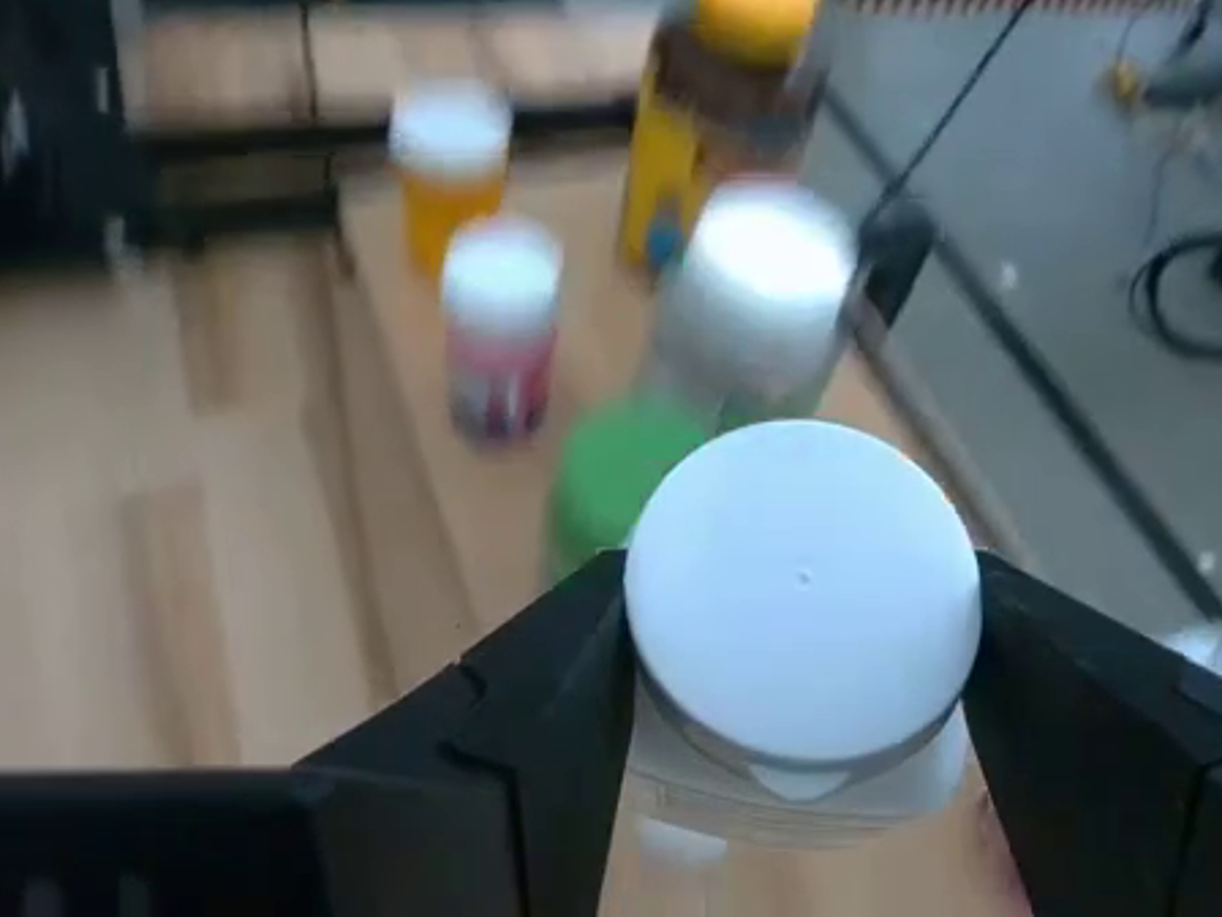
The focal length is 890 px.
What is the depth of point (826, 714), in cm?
8.4
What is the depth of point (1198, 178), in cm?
234.0
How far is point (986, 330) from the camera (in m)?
1.797
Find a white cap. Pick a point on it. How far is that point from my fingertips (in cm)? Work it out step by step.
Where the fingertips would meet: pixel (805, 583), depth: about 10.9 cm
White cap: pixel (801, 575), depth: about 8.9 cm
Ahead = object depth - fingertip depth = 8.9 - 10.9 = -2.0 cm
Right of the fingertips: about -0.2 cm
Down from the fingertips: about -0.4 cm
Distance = sqrt(ahead^2 + right^2 + down^2) = sqrt((-2.0)^2 + (-0.2)^2 + (-0.4)^2) = 2.0 cm
